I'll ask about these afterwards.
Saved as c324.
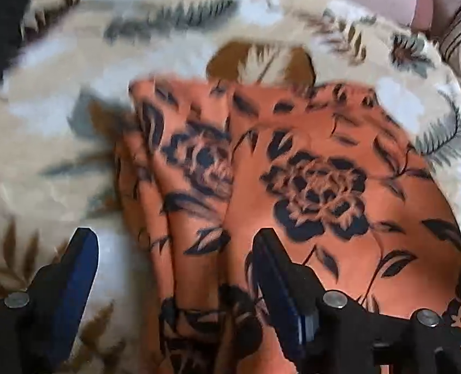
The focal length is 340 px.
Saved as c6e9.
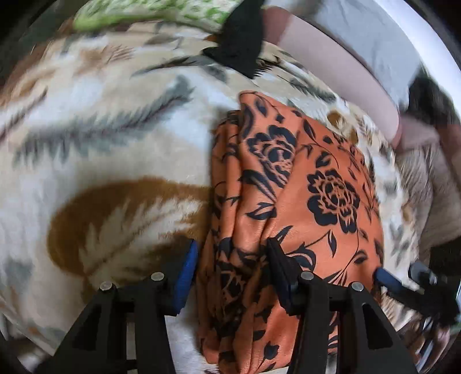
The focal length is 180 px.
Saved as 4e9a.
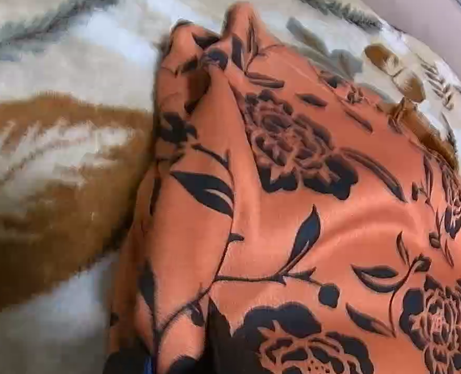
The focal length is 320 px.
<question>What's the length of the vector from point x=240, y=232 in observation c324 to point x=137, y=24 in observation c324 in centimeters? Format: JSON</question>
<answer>{"estimate_cm": 29.9}</answer>
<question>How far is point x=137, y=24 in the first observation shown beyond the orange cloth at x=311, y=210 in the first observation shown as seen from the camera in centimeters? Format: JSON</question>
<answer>{"estimate_cm": 15.5}</answer>
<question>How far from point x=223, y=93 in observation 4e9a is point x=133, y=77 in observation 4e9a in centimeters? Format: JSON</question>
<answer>{"estimate_cm": 5.7}</answer>
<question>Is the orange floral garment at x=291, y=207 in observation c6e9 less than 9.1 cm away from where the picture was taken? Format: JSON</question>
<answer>{"estimate": false}</answer>
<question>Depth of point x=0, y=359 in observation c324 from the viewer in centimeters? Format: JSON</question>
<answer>{"estimate_cm": 5.1}</answer>
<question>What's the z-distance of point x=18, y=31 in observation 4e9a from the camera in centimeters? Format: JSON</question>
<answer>{"estimate_cm": 15.6}</answer>
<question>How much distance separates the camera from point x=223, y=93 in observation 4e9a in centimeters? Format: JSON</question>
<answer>{"estimate_cm": 15.0}</answer>
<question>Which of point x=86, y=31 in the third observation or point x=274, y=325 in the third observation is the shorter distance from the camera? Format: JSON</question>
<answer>{"estimate": "point x=274, y=325 in the third observation"}</answer>
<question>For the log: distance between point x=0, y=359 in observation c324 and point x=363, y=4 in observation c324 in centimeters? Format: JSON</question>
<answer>{"estimate_cm": 64.4}</answer>
